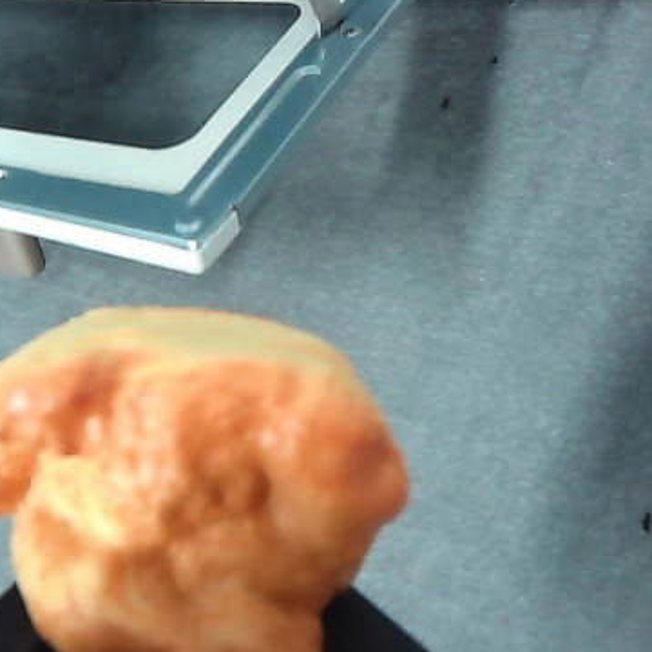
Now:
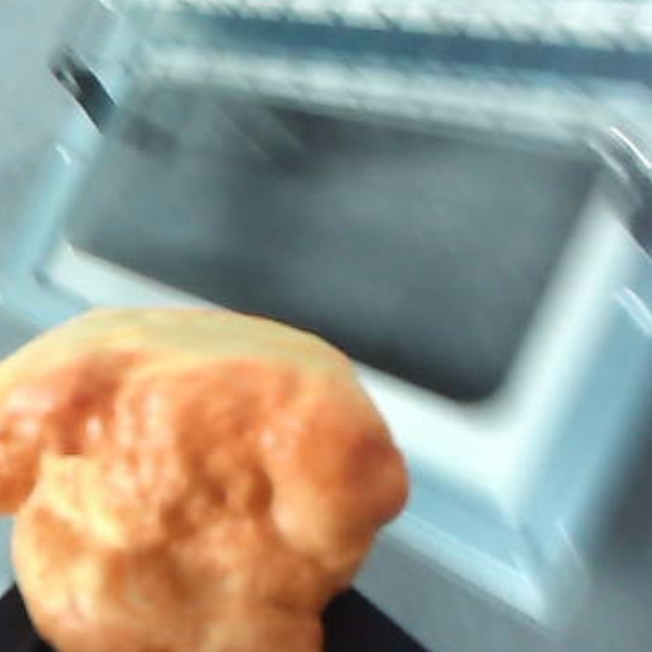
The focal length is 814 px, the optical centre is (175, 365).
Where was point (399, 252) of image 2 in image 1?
hidden
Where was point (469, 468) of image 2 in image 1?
hidden
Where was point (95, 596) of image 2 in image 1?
moved
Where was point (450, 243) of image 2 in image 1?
hidden
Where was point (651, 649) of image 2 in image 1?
hidden
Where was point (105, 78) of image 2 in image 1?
out of view
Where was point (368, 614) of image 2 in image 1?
on the gripper
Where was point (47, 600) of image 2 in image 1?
on the gripper
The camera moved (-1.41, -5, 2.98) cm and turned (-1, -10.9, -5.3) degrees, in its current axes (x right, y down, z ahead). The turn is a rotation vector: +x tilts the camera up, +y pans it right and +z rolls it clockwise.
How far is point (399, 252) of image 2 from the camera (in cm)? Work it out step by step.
Same point in image 1: hidden, so can't triangulate
Depth by eye ≈ 32.7 cm
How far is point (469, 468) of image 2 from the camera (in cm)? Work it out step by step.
Same point in image 1: hidden, so can't triangulate
Depth by eye ≈ 28.1 cm
